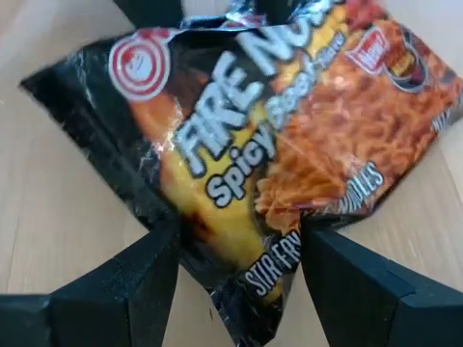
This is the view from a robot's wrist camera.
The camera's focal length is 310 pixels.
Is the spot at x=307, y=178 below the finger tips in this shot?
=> no
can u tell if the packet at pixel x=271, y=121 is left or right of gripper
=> right
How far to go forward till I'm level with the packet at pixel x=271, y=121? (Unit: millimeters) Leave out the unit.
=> 6
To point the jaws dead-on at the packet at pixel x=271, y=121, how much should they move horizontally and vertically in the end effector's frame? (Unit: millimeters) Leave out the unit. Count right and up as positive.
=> 10, 37
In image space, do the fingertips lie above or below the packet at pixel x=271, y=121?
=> below
